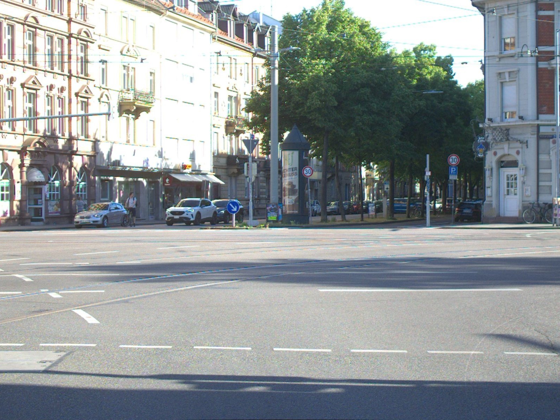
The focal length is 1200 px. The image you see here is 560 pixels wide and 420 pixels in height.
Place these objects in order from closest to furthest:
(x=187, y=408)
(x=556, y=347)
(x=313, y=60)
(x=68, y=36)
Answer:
(x=187, y=408), (x=556, y=347), (x=313, y=60), (x=68, y=36)

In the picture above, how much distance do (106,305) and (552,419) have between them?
7.71m

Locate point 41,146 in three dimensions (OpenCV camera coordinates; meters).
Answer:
(-13.47, -3.54, 67.55)

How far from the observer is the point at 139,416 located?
25.7ft

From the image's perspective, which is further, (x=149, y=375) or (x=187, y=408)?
(x=149, y=375)

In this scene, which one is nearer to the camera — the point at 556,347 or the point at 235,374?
the point at 235,374

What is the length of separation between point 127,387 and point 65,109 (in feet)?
211

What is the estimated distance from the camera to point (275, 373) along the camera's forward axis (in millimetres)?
9558

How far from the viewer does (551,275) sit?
65.2ft

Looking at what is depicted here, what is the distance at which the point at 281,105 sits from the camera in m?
61.6

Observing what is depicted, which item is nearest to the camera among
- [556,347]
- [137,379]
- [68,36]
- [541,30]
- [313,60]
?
[137,379]

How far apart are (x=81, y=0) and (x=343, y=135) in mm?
18028

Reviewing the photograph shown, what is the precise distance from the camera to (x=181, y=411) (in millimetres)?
7967

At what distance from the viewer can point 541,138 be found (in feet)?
189

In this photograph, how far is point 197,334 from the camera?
11872mm

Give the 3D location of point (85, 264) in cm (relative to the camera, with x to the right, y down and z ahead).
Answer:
(-368, 102, 2265)

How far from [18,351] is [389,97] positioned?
59.9m

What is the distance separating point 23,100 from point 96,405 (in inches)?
2387

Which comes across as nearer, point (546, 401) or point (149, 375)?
point (546, 401)

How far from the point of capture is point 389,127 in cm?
6926

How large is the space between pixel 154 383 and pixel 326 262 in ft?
46.4

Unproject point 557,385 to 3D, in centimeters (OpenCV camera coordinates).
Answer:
(214, 134, 927)

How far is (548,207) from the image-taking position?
57438mm
